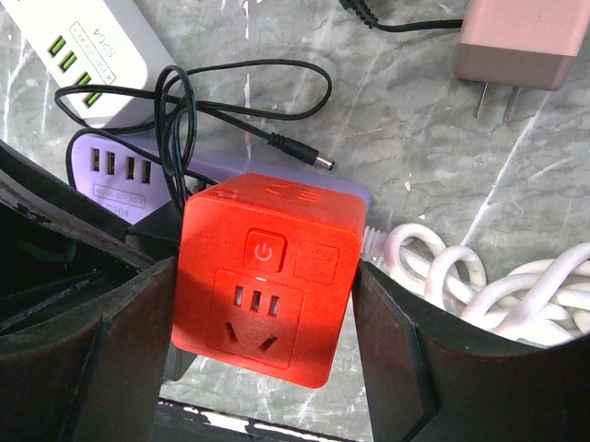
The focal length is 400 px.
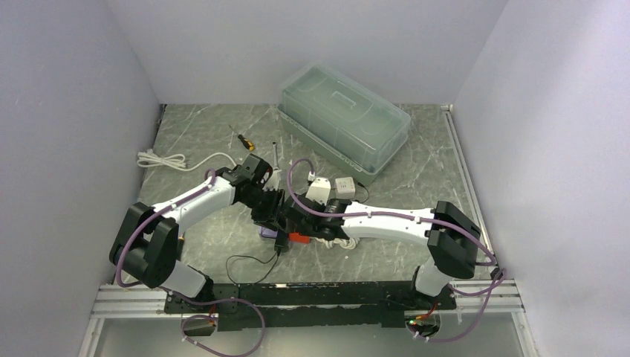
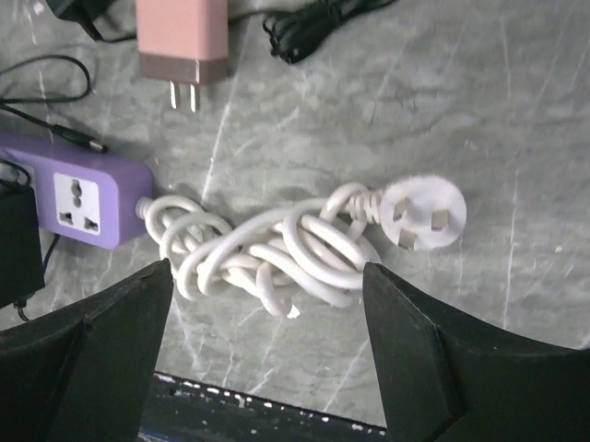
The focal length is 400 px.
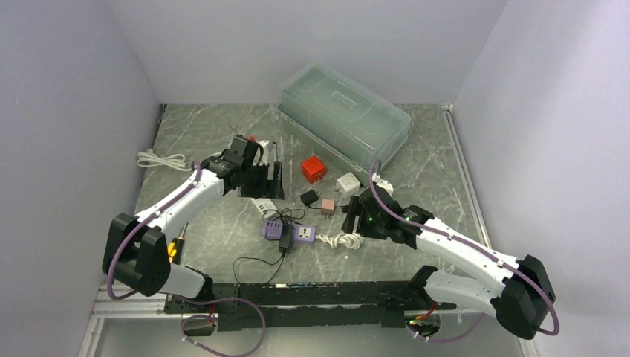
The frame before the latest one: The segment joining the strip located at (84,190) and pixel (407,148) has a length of 183 millimetres.
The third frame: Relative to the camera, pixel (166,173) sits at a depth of 246 millimetres.
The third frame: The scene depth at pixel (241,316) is 261 millimetres.
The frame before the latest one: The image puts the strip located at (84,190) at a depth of 230 millimetres.
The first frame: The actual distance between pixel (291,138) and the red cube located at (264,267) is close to 99 millimetres.
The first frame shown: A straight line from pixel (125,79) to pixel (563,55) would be 186 millimetres long.
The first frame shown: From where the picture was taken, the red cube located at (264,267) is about 130 millimetres away.
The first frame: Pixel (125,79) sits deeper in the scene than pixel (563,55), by 46 millimetres.
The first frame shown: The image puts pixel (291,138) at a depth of 210 millimetres.
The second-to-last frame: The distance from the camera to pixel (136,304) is 113 millimetres.
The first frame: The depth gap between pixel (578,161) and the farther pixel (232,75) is 29 millimetres.
